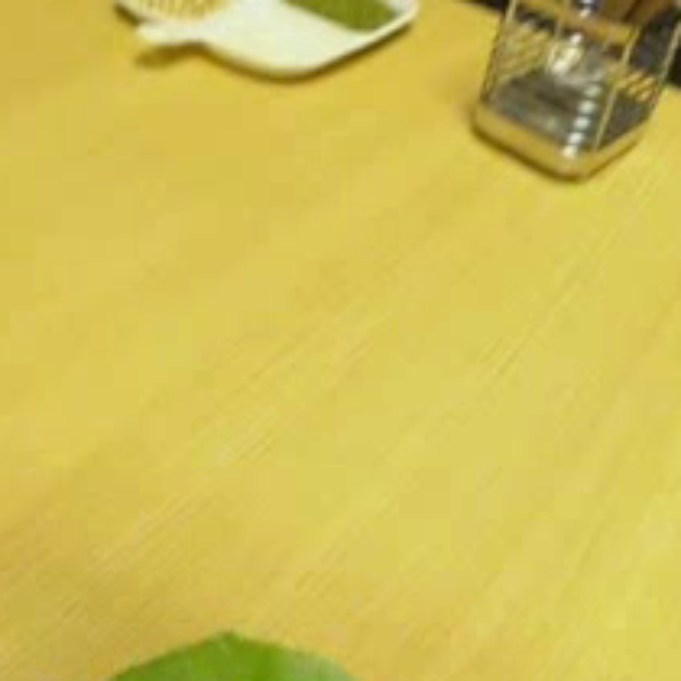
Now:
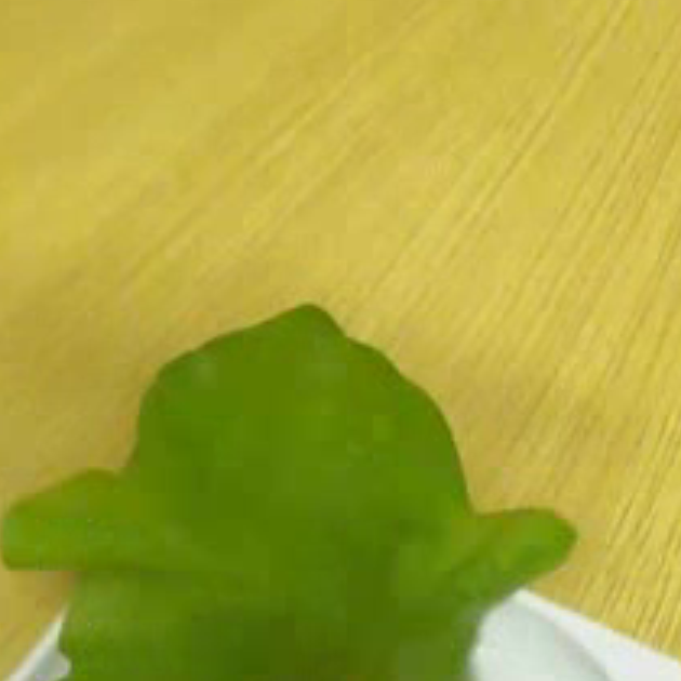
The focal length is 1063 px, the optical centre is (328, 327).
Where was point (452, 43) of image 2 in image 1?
[444, 276]
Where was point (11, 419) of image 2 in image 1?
[40, 571]
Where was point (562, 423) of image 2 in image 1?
[493, 615]
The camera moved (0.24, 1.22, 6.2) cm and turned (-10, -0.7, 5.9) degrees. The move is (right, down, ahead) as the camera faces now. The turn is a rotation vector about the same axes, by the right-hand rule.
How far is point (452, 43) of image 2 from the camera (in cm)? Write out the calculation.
In image 1: (444, 276)
Lens distortion: too large to triangulate
Depth ≈ 38.4 cm
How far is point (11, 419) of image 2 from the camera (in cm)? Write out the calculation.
In image 1: (40, 571)
Lens distortion: too large to triangulate
Depth ≈ 26.3 cm
